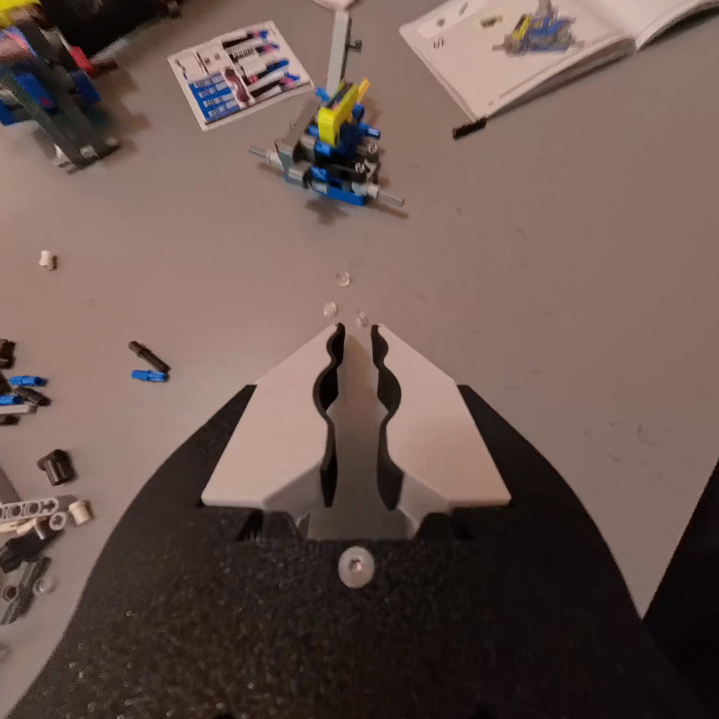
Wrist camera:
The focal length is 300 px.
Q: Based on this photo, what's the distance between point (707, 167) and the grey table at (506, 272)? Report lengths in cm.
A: 15.0 centimeters.
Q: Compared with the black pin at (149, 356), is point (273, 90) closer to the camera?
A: No.
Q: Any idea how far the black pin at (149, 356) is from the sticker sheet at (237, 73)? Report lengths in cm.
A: 21.5 centimeters.
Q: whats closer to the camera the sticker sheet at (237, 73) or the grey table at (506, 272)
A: The grey table.
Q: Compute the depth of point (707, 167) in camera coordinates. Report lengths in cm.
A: 18.7 centimeters.
